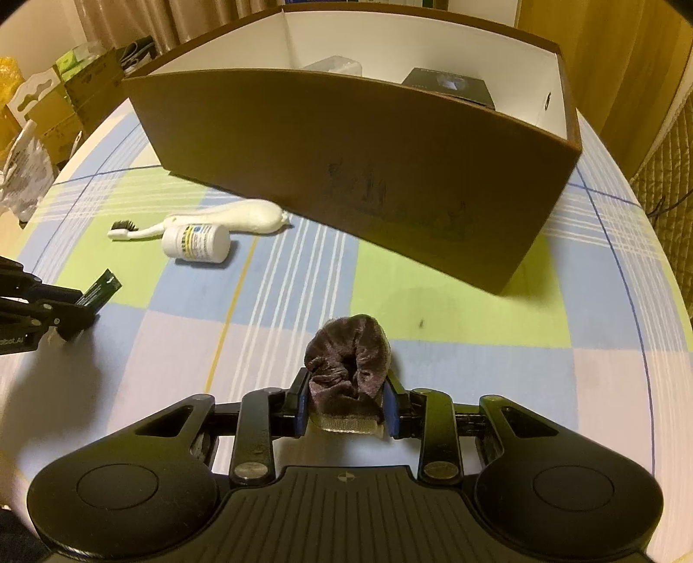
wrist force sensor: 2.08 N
Please identify which of the spot at <180, 105> and the spot at <540, 222> is nearest the camera. Tell me briefly. Closer: the spot at <540, 222>
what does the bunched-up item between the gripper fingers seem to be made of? It looks like soft, velvety fabric.
what is distance of the spot at <148, 428> to the camera
Tell me briefly. Looks like 6.7 cm.
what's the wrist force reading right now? 2.08 N
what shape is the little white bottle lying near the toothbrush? It's a short cylinder.
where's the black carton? inside the big open brown box
Could you estimate how far the rolled purple-brown sock located at <349, 368> is from the camera? Tell me briefly. That's 11.6 cm.
What's the depth to the brown cardboard box located at <347, 173>? Tell me briefly. It's 17.4 cm away.
